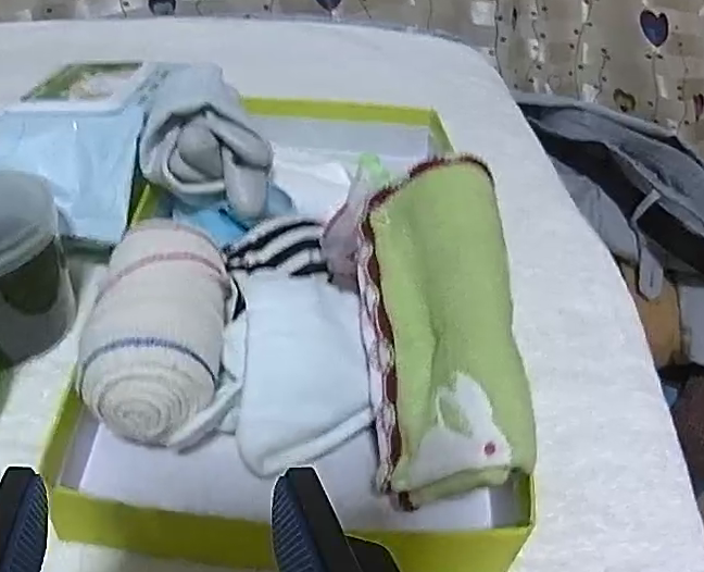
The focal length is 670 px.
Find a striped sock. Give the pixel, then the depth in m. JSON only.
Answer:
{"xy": [283, 243], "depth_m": 0.272}

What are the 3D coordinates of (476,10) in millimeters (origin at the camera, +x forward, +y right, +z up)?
(795, 175, 342)

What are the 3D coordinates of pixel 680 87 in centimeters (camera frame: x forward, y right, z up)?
(84.7, 48.7, 27.5)

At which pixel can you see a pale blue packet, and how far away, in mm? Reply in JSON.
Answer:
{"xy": [65, 161], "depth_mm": 283}

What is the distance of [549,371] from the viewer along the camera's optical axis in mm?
284

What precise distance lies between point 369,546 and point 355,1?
2.518 ft

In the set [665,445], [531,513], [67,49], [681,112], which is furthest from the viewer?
[681,112]

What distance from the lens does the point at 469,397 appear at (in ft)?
0.631

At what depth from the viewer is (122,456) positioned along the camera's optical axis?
0.725 ft

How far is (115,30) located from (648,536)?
595mm

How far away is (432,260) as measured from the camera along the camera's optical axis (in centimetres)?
22.2

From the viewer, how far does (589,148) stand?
708 mm

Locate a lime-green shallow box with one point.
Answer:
(256, 542)

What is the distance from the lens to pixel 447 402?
0.198 meters

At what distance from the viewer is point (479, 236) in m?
0.219

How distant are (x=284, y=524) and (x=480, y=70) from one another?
52.8cm

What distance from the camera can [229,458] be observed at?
227 millimetres

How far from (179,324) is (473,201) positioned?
4.19 inches

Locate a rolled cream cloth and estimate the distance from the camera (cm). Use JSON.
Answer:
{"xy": [152, 324], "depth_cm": 19.7}

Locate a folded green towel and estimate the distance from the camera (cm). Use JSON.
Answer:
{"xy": [456, 319], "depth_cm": 20.8}

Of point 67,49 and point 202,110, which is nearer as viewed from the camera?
point 202,110

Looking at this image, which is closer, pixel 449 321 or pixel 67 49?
pixel 449 321
